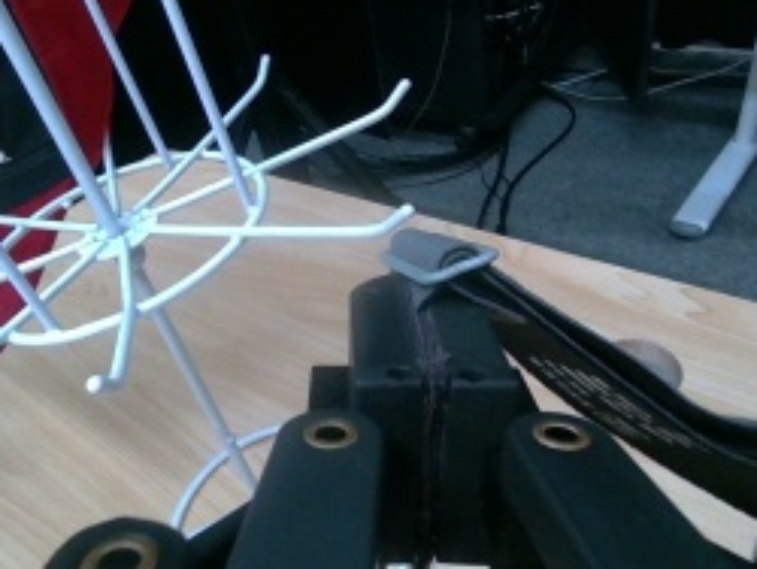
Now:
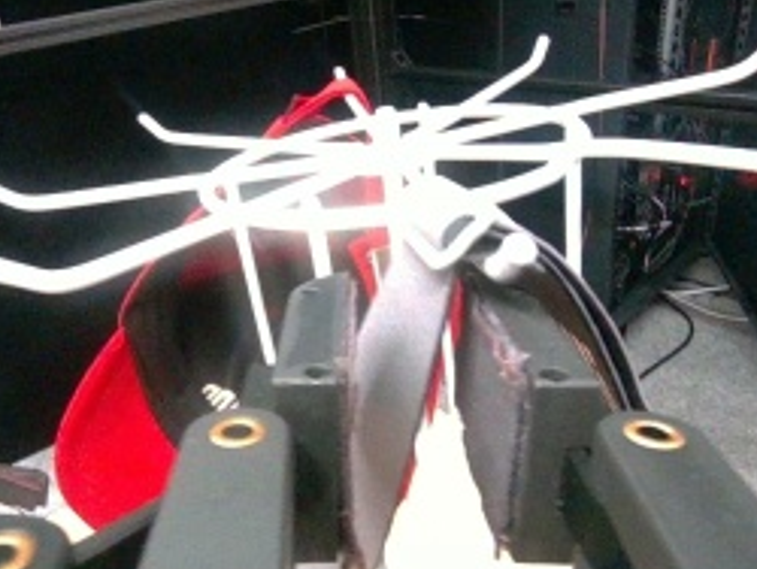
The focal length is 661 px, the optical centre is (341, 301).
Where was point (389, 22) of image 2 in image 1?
out of view
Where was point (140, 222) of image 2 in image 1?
out of view
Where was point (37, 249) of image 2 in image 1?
out of view
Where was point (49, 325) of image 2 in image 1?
out of view
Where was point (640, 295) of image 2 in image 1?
[520, 89]
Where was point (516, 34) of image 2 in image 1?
out of view
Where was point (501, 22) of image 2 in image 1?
out of view
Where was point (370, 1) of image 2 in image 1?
out of view
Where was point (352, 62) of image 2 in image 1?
out of view
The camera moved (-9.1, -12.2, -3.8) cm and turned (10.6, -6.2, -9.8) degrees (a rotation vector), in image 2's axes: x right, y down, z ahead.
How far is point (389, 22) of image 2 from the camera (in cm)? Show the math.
Match in image 1: out of view, so can't triangulate
Depth: about 143.8 cm
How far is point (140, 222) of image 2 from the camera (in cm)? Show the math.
Match in image 1: out of view, so can't triangulate
Depth: about 130.9 cm
